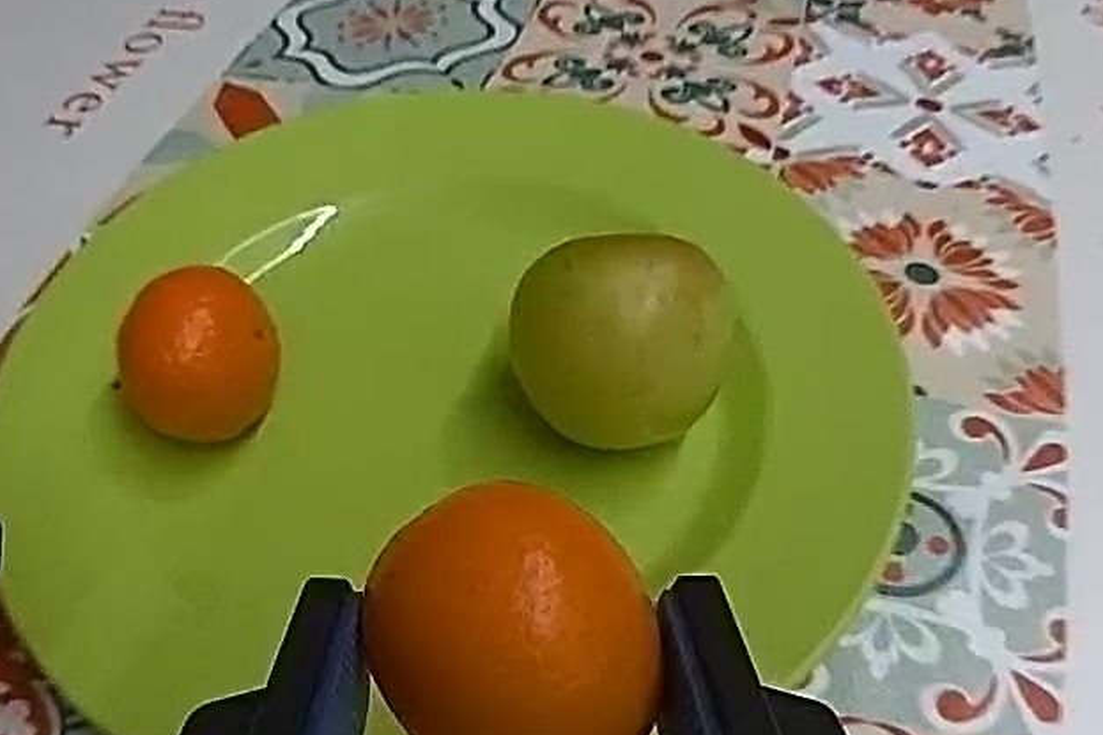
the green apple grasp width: 1.9 inches
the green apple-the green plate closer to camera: the green apple
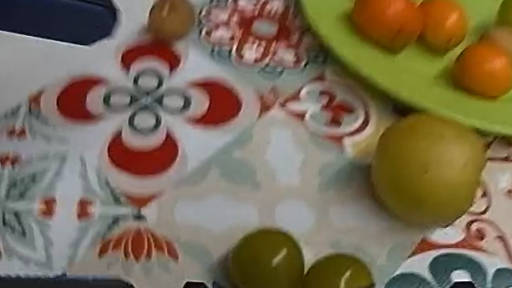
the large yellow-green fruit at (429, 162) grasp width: 1.8 inches
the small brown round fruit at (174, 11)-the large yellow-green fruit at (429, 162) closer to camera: the large yellow-green fruit
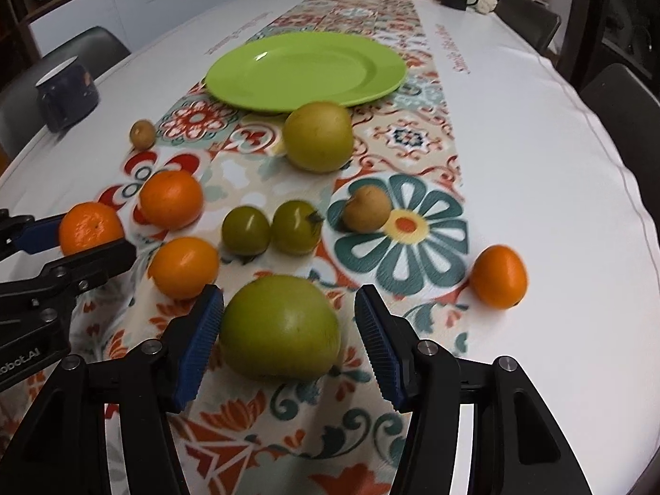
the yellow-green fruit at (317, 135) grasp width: 1.8 inches
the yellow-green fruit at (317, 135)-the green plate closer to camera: the yellow-green fruit
